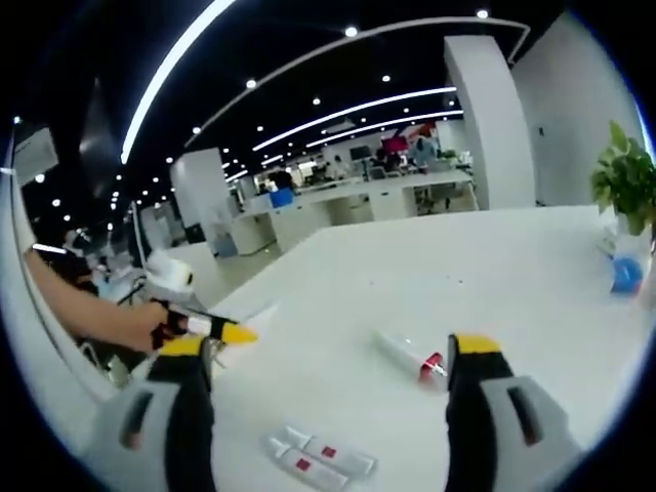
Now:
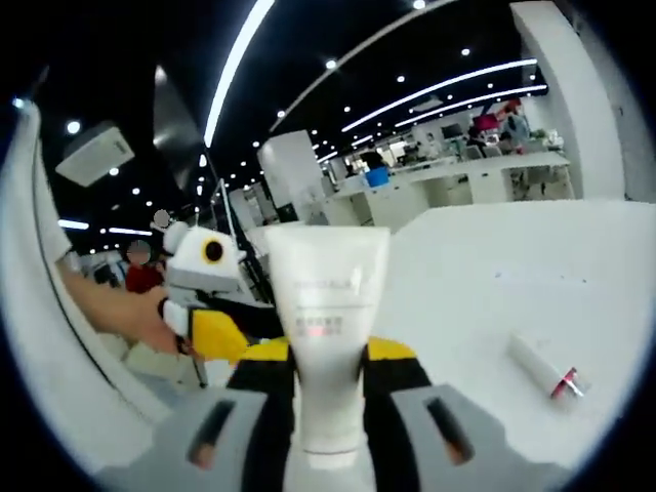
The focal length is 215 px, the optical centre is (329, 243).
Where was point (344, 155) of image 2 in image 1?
[254, 174]
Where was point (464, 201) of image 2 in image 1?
[364, 218]
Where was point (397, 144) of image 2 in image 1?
[306, 164]
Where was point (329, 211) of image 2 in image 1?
[234, 232]
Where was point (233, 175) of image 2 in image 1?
[145, 192]
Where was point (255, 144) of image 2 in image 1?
[169, 159]
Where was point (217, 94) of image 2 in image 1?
[140, 109]
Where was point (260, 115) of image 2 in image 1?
[178, 130]
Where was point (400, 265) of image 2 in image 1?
[286, 280]
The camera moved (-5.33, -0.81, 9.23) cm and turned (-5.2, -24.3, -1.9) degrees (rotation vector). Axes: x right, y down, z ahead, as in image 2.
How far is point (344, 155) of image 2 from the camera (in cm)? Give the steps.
In image 1: (254, 174)
Lens distortion: too large to triangulate
Depth ≈ 555.9 cm
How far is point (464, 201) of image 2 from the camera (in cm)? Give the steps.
In image 1: (364, 218)
Lens distortion: too large to triangulate
Depth ≈ 328.3 cm
